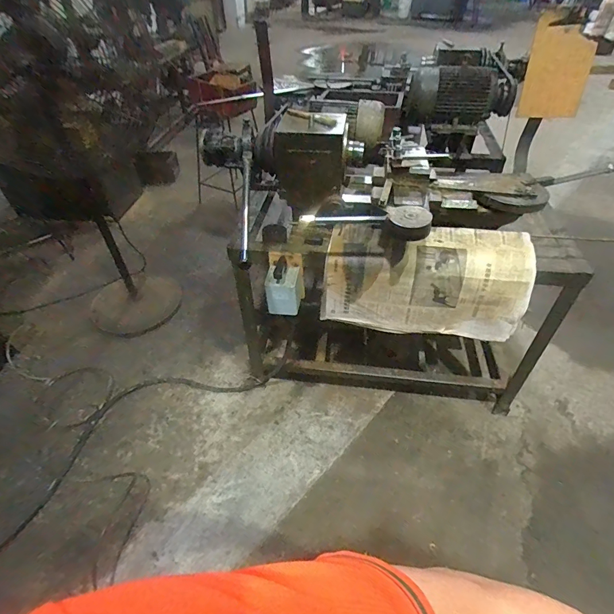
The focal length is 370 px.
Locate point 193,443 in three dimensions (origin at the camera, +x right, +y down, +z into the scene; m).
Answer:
(-0.449, 0.540, 1.454)

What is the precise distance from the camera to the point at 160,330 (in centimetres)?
190.6

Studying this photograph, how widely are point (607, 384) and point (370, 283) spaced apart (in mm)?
1301

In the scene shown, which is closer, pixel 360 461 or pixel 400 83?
pixel 360 461

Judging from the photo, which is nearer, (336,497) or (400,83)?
(336,497)

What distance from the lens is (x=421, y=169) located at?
100.0 centimetres

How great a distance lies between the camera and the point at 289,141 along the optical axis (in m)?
1.006

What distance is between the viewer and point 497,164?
168.8 cm

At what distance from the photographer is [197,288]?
2.064m

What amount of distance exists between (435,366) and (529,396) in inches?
16.89

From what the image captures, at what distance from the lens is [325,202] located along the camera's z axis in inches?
41.07

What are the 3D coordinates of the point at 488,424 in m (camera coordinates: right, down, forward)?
(0.737, 0.476, 1.490)

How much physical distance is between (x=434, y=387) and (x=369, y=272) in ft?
2.519

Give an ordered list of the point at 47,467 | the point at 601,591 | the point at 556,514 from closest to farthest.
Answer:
the point at 601,591, the point at 556,514, the point at 47,467

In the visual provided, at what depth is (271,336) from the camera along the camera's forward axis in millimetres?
1659

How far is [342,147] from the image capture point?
3.140 ft

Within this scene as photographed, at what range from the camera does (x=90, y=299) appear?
2.029 meters

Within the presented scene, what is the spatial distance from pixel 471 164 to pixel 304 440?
1341mm

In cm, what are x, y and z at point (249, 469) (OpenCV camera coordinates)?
(-21.3, 60.7, 136.9)

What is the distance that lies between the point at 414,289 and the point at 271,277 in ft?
1.359

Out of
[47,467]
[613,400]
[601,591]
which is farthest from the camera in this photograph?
[613,400]

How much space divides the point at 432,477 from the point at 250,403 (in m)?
0.765

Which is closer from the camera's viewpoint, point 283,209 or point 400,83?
point 283,209
